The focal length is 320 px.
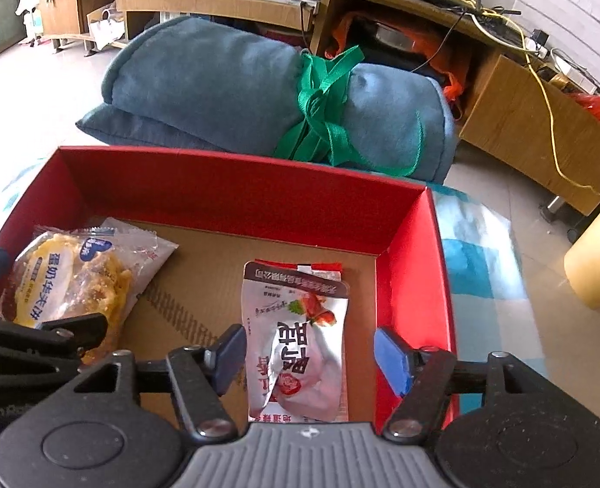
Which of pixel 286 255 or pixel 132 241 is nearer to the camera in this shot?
pixel 132 241

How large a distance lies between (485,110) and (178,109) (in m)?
0.626

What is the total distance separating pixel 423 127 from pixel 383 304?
175mm

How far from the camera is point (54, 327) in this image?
3.75 inches

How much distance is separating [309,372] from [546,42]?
37.42 inches

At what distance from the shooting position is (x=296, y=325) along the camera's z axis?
17.6cm

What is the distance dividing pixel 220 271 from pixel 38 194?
0.494 feet

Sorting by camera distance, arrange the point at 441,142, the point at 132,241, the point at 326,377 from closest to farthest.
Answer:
the point at 326,377 → the point at 132,241 → the point at 441,142

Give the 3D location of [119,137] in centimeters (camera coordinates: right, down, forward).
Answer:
(-17.3, -10.3, 26.3)

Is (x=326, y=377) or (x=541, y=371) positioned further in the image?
(x=541, y=371)

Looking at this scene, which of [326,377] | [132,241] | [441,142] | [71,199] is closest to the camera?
[326,377]

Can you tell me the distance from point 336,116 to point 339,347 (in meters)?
0.204

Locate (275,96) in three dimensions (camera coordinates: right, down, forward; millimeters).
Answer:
(-23, -133, 271)

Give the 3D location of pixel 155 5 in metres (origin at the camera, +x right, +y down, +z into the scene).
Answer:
(-0.420, -0.689, 0.677)

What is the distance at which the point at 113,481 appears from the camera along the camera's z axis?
3.5 cm

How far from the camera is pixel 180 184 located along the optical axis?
0.210 metres

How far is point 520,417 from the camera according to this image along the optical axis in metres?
0.049

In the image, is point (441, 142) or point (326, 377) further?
point (441, 142)

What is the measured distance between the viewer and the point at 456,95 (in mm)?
641

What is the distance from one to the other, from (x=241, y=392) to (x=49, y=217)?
0.187 m

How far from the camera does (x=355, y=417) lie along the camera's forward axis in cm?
16.7

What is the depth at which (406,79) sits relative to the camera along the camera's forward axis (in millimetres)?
318

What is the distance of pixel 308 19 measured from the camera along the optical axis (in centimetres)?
57.6
